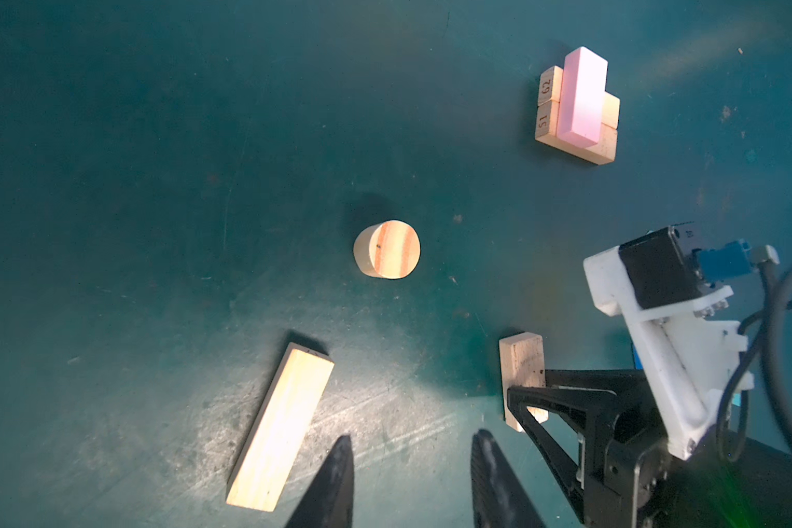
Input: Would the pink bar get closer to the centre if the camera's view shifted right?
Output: yes
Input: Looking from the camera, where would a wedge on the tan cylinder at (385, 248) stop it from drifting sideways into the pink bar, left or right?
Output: right
